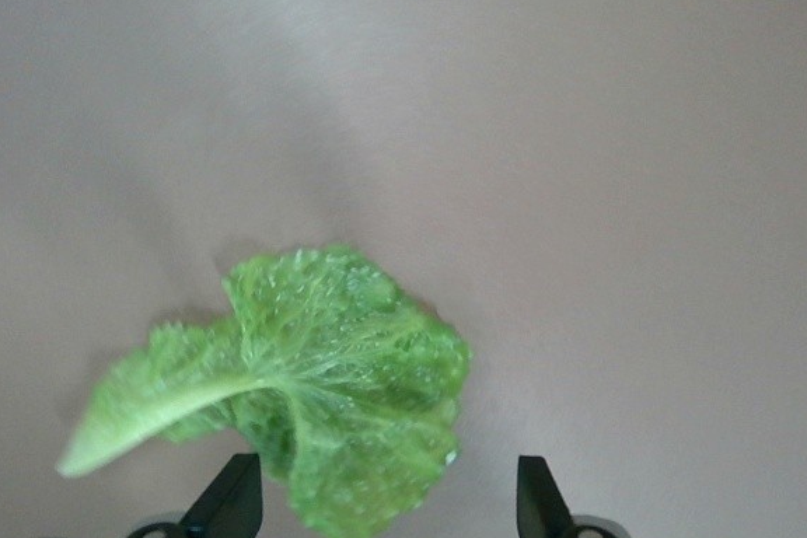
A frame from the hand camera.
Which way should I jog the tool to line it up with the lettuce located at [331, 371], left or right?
Left.
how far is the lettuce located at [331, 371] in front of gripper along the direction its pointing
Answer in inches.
3.1 inches.
